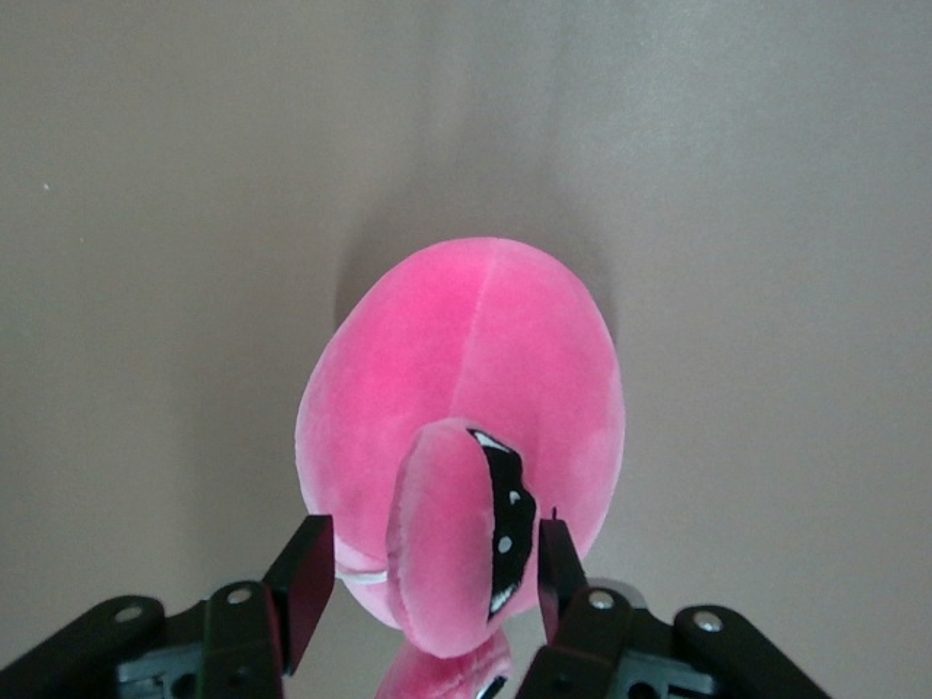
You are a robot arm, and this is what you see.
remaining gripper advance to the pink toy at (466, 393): 0.038 metres.
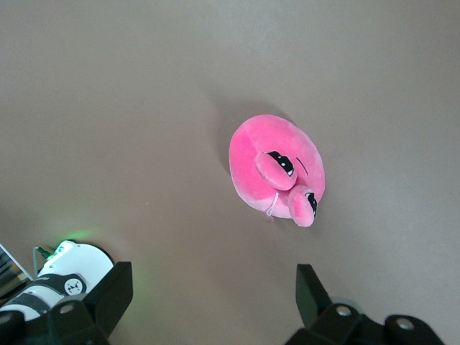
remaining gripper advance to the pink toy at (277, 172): 0.205 metres.
